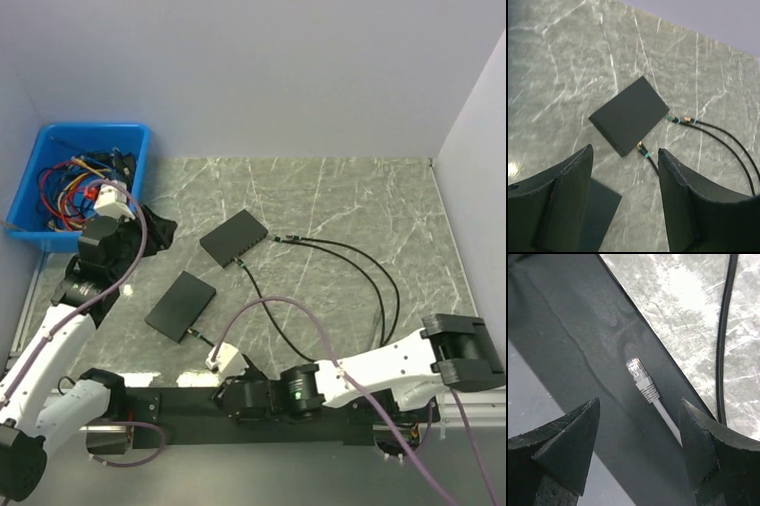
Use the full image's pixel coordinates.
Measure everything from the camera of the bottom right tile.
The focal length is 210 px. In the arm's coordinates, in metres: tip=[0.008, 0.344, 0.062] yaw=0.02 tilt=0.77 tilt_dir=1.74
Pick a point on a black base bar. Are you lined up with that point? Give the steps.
Black base bar: pixel (578, 359)
Spot straight below the gripper: (647, 393)
Offset right in the image ≈ -0.067 m
Offset up in the image ≈ 0.031 m
Image right, in the arm's axes = (cos(yaw), sin(yaw)) = (cos(0.02), sin(0.02)) = (1.000, 0.020)
Image up, in the arm's axes = (-sin(yaw), cos(yaw)) = (-0.020, 1.000)
Move = offset right * image right + offset up * image up = -0.067 * (1.000, 0.020) + 0.031 * (-0.020, 1.000) = (-0.068, 0.030) m
Target = tip + move = (0.008, 0.344) + (-0.068, 0.030) = (-0.060, 0.374) m
Length of the move = sqrt((-0.068)^2 + 0.030^2) = 0.074 m
Lined up (within 0.02 m)? 0.074 >= 0.02, so no
